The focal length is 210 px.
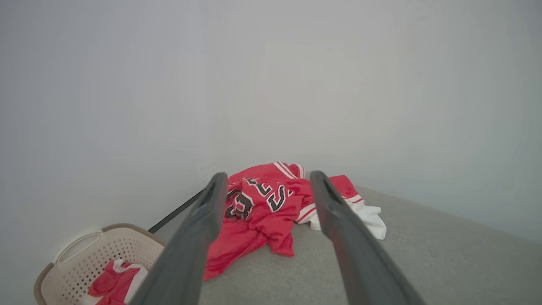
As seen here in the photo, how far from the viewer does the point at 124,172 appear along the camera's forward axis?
0.58 metres

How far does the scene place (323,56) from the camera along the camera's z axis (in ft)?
1.70

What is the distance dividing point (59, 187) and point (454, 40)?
905 millimetres

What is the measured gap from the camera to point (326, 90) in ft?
1.78

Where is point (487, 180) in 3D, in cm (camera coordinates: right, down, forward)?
(51.1, 7.5, 46.0)

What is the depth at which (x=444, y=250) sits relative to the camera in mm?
309

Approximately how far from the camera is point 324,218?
0.267 ft

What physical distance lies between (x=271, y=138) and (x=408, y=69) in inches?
16.17

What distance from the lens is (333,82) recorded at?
20.82 inches

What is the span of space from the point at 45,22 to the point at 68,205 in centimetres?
39.3

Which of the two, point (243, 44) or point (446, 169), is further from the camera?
point (243, 44)

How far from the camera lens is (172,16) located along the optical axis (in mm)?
579

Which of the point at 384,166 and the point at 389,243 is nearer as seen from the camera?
the point at 389,243

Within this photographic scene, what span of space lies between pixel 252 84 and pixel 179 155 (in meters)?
0.37

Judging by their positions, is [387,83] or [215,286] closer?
[215,286]

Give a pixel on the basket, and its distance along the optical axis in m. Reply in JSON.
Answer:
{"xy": [85, 243], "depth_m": 0.509}

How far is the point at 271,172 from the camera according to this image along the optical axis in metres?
0.41

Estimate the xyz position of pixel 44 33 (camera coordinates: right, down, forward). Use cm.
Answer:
(-42.8, -21.9, 36.4)
